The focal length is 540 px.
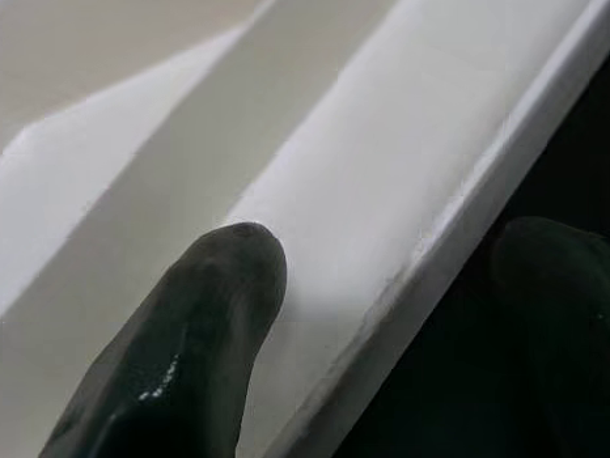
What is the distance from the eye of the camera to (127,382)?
0.060m

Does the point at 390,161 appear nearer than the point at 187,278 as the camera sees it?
No

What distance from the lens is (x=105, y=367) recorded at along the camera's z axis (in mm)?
63

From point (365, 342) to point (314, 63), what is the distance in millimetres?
82

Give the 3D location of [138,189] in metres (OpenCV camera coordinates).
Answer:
(-0.038, -0.009, 0.124)

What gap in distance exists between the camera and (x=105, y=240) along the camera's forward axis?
118 mm

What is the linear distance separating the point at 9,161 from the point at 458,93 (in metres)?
0.173

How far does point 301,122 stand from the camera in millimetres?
141

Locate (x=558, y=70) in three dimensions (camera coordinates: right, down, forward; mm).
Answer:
(54, -34, 108)

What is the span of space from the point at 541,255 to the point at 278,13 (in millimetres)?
94

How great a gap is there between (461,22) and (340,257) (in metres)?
0.070

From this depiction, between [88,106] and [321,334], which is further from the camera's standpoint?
[88,106]

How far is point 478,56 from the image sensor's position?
0.408 feet

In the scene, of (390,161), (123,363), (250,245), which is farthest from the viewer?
(390,161)

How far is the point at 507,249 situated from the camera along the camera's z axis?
85 mm

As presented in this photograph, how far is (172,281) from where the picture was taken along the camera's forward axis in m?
0.075

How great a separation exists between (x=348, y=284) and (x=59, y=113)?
15.1cm

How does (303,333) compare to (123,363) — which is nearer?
(123,363)

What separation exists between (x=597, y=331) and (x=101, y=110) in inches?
7.08

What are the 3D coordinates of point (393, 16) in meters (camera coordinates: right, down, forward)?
(0.025, -0.060, 0.145)

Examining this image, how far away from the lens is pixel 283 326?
0.110 meters

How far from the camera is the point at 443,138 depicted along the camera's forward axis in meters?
0.119

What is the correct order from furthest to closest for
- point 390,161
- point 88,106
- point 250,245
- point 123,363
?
point 88,106
point 390,161
point 250,245
point 123,363
